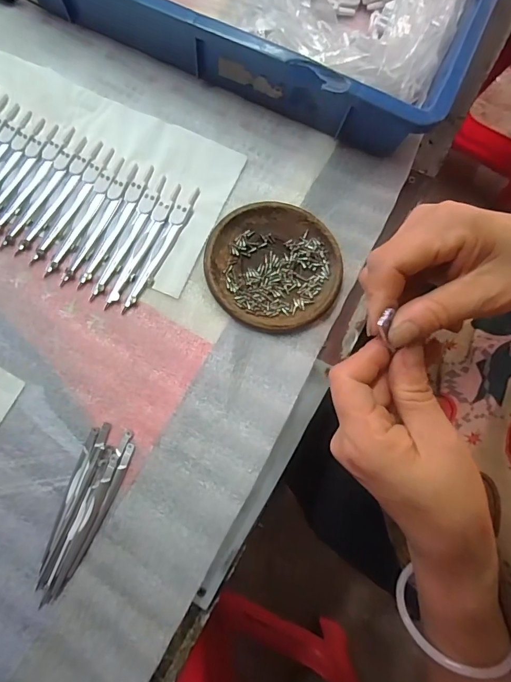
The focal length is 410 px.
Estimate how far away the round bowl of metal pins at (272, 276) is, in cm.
35.6
